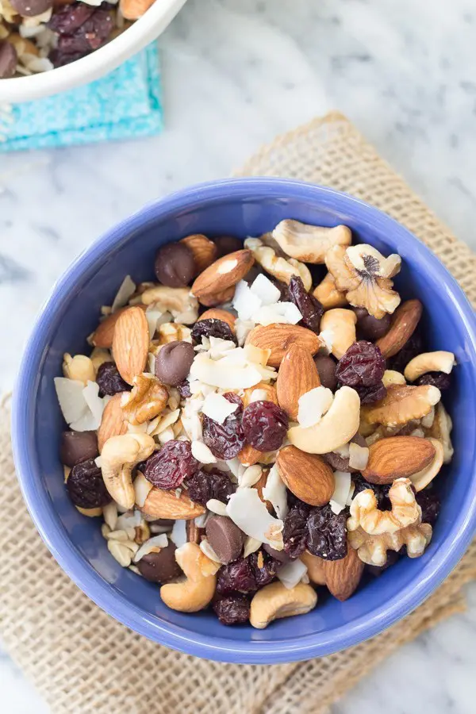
Operator: Report the depth value at the coconut flake at pixel 255,518. Answer in cm. Round it. Leave out the unit.
Robot: 35
Operator: distance camera the almond at pixel 131,343
Answer in cm. Round it. Leave out the unit.
Robot: 36
Operator: Estimate the camera's range to the point at 404,527. Answer in cm. Round it. Leave out the unit.
Robot: 34
